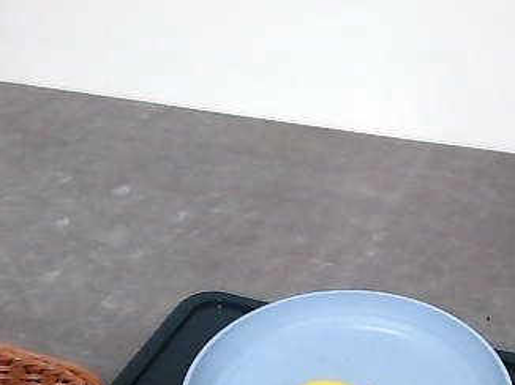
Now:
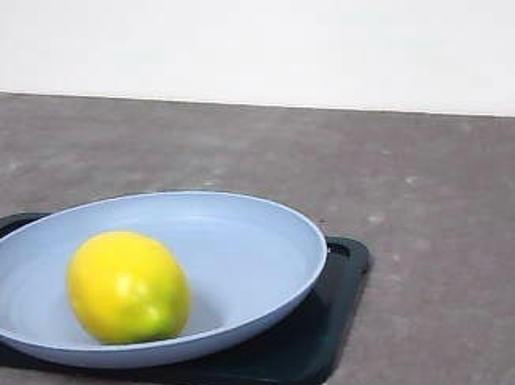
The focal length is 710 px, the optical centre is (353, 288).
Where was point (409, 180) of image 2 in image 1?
out of view
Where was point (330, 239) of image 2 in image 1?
[505, 355]
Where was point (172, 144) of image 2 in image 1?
[328, 192]
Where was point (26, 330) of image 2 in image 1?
out of view
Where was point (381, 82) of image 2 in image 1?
out of view
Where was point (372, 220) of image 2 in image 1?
out of view
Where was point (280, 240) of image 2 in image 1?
[460, 364]
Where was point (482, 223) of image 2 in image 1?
out of view
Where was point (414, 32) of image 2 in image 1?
out of view
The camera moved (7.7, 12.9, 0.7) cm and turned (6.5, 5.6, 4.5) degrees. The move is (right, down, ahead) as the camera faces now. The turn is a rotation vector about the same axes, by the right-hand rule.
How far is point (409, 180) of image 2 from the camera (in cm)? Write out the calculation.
In image 1: out of view, so can't triangulate
Estimated depth: about 60.0 cm
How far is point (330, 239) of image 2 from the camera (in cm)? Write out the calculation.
In image 1: (505, 355)
Lens distortion: small
With the camera's turn undone = (505, 355) rotated by (-6.5, -5.6, -4.5) degrees = (443, 426)
Parallax in y = 426 - 239 = 187 px
Pixels from centre = 426 - 288 = 138 px
Depth = (focal length * move down - pixels from centre * move ahead) / parallax = (710 * 12.9 - 138 * 0.7) / 187 = (9159 - 96.6) / 187 = 9062.4 / 187 = 48.5 cm
